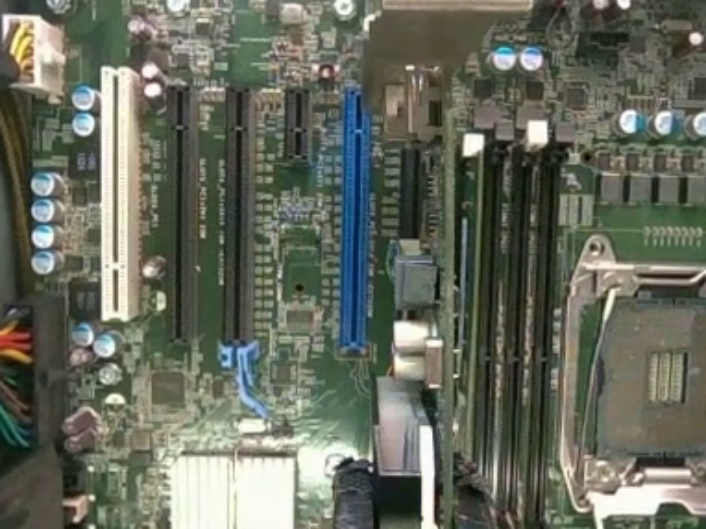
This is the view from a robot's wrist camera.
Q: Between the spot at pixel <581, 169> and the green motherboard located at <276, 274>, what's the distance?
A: About 0.116 metres
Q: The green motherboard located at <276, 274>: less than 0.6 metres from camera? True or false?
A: True
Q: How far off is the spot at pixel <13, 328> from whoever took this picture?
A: About 0.238 metres
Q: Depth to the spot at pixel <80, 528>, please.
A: About 0.268 metres
